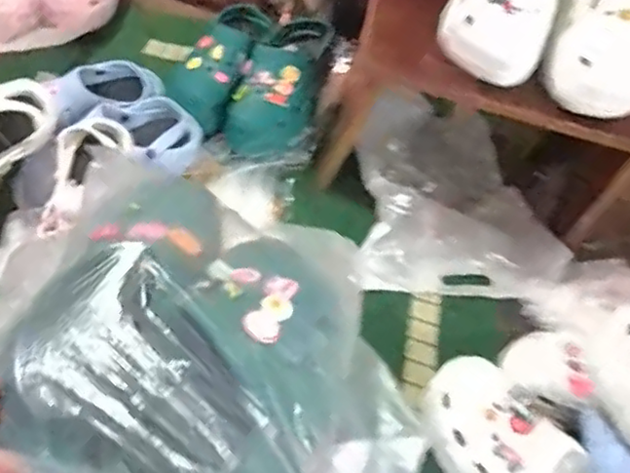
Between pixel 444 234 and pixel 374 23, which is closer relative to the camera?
pixel 374 23

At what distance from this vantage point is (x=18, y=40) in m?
0.975

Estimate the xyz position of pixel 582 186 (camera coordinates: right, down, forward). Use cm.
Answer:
(37.6, -7.8, 106.5)

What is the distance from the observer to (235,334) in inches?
16.84

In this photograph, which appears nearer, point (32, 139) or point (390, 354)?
point (32, 139)

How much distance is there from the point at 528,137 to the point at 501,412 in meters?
0.467

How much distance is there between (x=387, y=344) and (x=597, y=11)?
1.609 feet

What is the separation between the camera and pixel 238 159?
98.9cm

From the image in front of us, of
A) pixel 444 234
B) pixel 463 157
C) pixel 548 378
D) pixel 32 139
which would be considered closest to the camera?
pixel 32 139

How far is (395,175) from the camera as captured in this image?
3.367ft

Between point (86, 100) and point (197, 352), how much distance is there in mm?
668

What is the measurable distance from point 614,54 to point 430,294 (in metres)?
0.386

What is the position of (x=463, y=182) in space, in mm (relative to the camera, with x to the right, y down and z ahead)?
(235, -92, 1157)

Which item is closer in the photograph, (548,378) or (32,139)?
(32,139)

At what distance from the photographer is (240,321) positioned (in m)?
0.440

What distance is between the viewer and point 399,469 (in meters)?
0.554

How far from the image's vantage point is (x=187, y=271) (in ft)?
1.475

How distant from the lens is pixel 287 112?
1.032 meters

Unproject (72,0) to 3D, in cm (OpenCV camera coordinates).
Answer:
(-42.9, -42.2, 106.7)

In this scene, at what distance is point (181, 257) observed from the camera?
18.05 inches

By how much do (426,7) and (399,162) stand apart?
0.241 meters

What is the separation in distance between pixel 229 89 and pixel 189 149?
0.131 meters

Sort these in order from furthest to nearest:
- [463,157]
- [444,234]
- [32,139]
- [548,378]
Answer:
[463,157] > [444,234] > [548,378] > [32,139]
